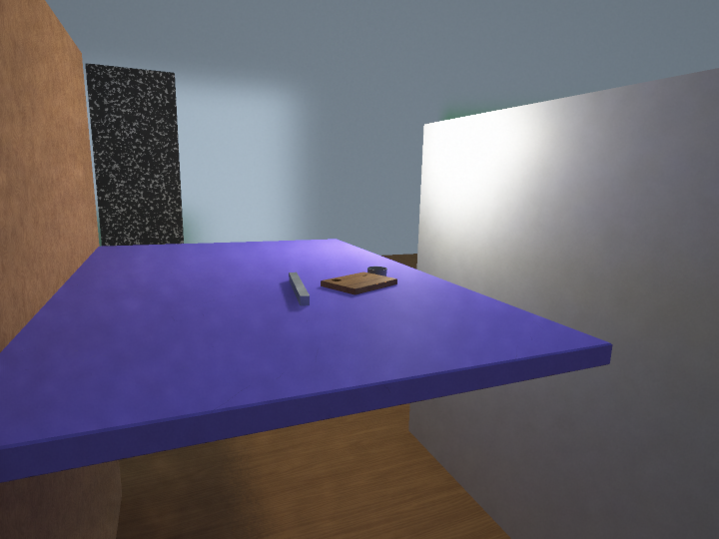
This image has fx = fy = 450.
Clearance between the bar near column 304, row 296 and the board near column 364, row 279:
3.9 centimeters
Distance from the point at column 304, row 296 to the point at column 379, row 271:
24.9 centimeters
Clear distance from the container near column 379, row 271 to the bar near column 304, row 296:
14.9 centimeters
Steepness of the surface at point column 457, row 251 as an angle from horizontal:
90°
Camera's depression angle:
11°
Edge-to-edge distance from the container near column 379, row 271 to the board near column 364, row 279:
0.6 centimeters
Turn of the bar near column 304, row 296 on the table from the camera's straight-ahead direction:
15°
